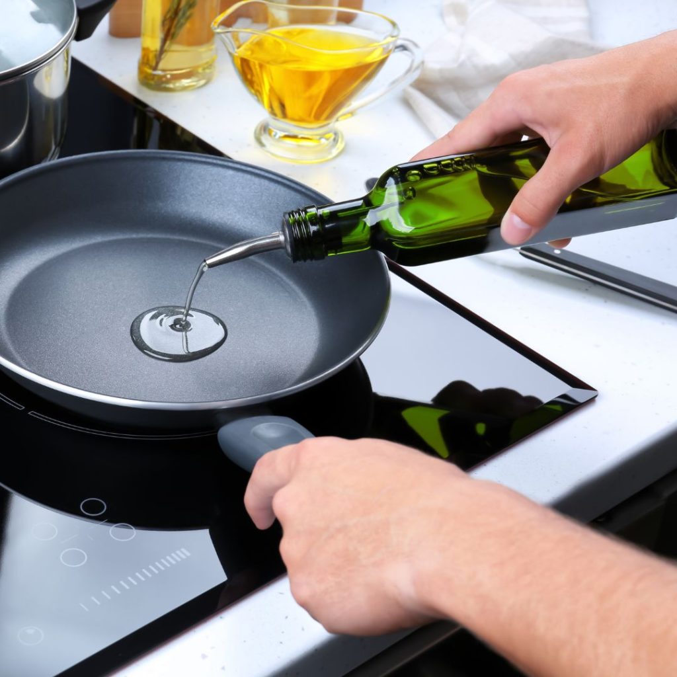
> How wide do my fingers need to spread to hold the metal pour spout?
It measures about 0.4 inches.
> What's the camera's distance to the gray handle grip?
The gray handle grip sits about 28.7 inches away.
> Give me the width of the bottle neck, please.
It's about 1.1 inches across.
